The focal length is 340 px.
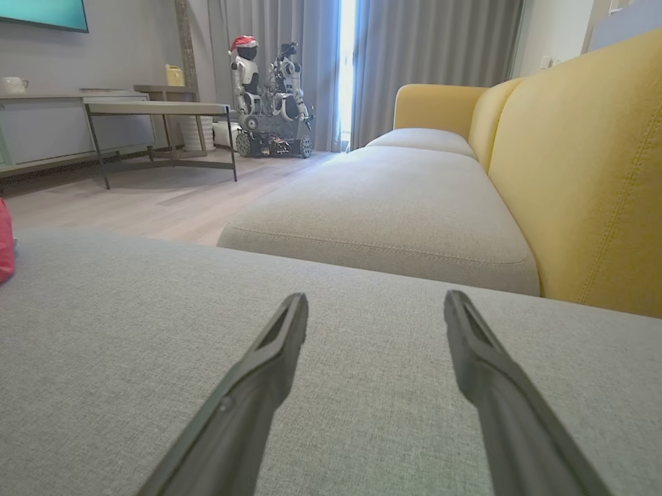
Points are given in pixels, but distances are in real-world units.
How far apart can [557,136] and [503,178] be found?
1.449 feet

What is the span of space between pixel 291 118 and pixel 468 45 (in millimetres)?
1773

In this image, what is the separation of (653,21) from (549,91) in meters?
0.560

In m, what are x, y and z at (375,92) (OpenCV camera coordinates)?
(0.453, -1.558, 3.503)

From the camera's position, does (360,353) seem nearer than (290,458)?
No

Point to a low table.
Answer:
[156, 110]

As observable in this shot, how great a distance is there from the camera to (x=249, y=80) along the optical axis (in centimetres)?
352.4

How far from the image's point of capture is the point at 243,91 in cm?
354.1

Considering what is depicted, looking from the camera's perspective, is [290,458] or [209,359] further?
[209,359]

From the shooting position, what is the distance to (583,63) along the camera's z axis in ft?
1.884

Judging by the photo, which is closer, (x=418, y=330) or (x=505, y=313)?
(x=418, y=330)

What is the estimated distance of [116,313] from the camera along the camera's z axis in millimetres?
276

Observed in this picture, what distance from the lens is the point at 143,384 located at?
8.06 inches

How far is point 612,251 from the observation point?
396mm

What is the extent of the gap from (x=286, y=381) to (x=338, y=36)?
3.967 m

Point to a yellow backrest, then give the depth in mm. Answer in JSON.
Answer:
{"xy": [652, 173], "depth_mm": 350}

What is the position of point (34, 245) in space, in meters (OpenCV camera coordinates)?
(-0.342, -0.002, 0.423)

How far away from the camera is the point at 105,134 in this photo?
2419 mm

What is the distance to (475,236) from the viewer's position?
544mm
